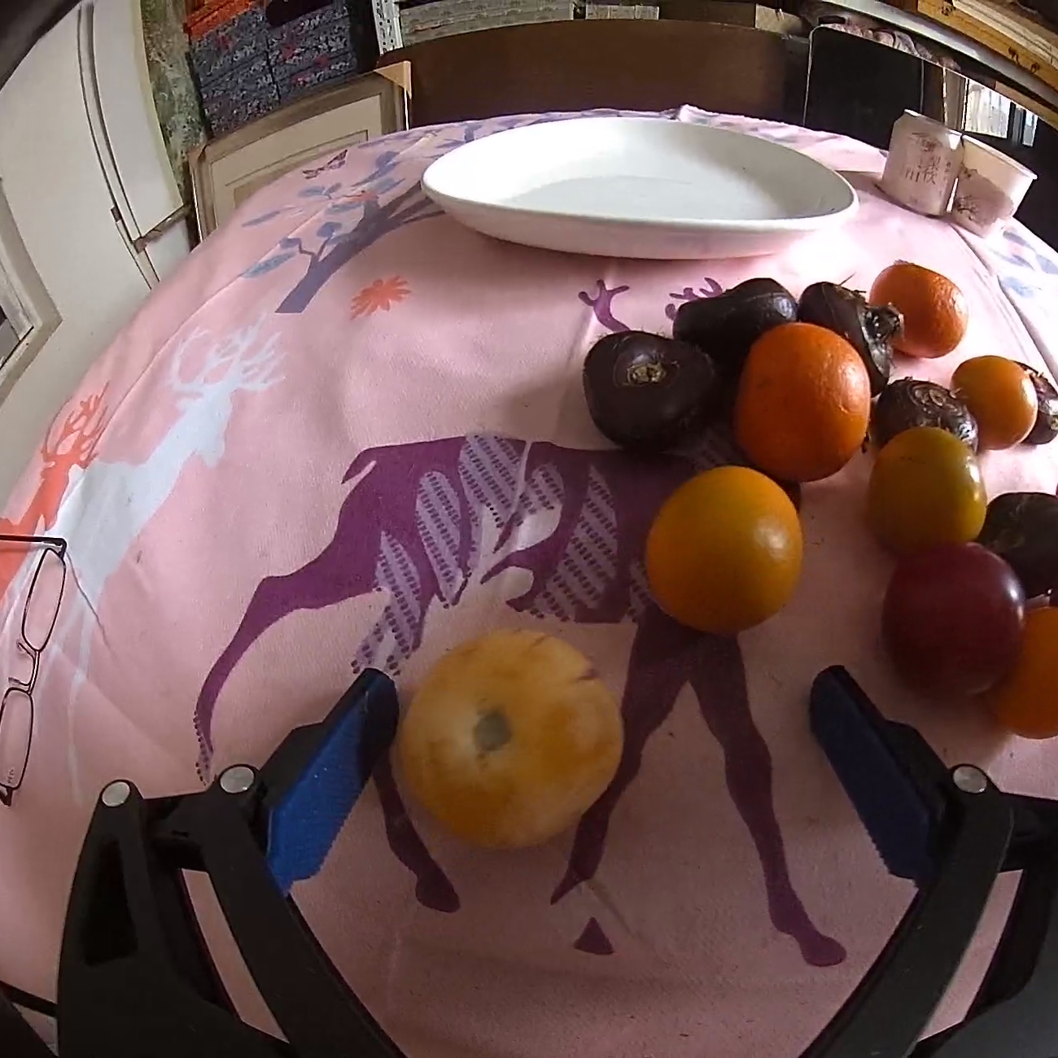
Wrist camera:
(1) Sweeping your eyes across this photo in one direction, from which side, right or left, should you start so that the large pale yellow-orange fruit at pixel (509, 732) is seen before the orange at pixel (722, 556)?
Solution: left
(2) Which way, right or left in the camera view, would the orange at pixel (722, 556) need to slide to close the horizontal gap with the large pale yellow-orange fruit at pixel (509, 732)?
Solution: left
